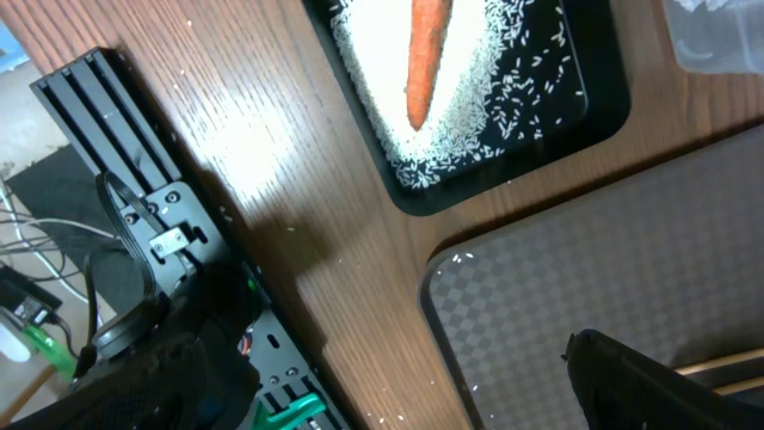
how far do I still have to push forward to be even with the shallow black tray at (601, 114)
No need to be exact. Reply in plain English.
About 0.23 m along the axis.
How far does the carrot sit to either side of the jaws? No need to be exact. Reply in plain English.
Roughly 0.03 m to the right.
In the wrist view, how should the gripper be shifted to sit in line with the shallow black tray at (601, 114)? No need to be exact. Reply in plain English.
Slide 0.17 m to the right and 0.01 m up.
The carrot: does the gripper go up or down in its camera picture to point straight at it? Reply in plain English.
Needs to go up.
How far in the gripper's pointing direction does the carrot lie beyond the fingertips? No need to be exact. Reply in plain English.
Around 0.23 m forward.
